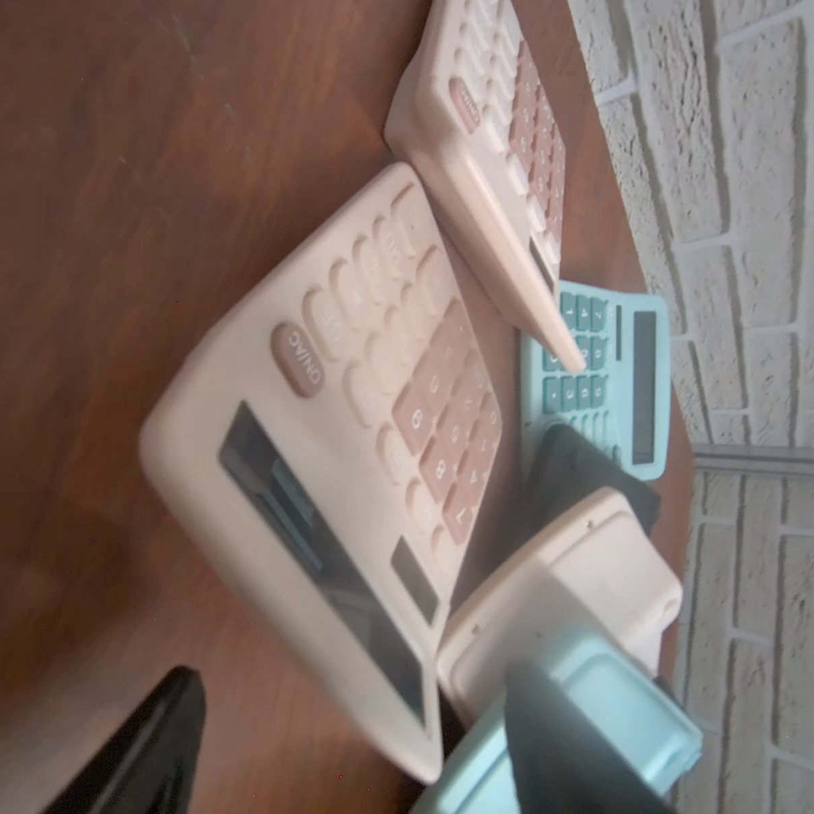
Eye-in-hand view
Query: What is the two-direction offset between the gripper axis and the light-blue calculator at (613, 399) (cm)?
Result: The gripper should go 16.3 cm to the right and 3.2 cm down.
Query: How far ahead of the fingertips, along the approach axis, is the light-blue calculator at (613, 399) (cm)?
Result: About 20.2 cm.
